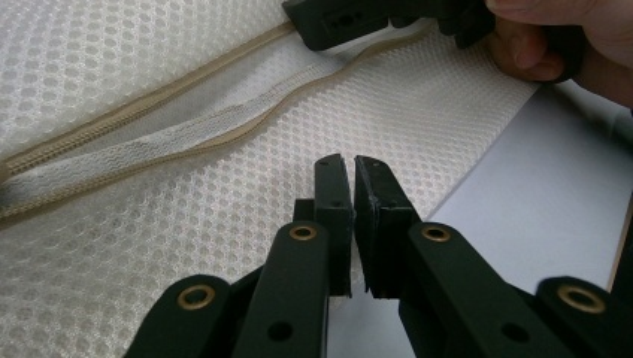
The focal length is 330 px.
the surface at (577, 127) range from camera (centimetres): 18.8
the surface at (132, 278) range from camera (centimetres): 9.9
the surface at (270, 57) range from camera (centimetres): 14.8
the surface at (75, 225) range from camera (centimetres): 9.9
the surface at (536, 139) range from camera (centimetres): 17.4
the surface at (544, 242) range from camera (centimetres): 14.0
